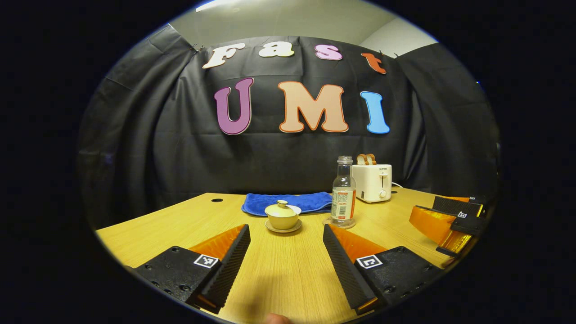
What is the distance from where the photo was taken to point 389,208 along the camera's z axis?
384 millimetres

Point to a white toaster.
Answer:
(371, 181)

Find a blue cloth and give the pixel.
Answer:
(306, 203)

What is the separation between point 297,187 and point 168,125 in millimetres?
836

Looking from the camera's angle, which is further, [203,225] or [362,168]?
[362,168]

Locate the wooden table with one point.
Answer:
(278,274)

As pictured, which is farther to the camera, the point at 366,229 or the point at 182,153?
the point at 182,153

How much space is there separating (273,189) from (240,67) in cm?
82.3

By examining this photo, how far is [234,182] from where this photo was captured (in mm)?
690

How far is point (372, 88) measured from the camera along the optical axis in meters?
0.640

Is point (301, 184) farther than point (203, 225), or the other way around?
point (301, 184)

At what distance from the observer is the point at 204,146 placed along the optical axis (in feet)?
2.211

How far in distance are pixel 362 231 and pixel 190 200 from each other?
0.658m

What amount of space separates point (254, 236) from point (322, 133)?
22.54 inches

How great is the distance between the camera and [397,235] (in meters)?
0.217

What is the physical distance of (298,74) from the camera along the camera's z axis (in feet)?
2.087

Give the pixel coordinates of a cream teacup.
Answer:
(282,218)

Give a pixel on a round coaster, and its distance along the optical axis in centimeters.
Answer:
(348, 226), 30.5 centimeters

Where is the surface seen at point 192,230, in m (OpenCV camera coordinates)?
(-0.232, 0.183, 0.264)

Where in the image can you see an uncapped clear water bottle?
(344, 192)

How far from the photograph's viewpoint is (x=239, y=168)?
0.683 meters

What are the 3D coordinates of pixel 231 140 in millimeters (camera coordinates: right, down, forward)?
(-278, -140, 672)

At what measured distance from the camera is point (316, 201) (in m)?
0.488
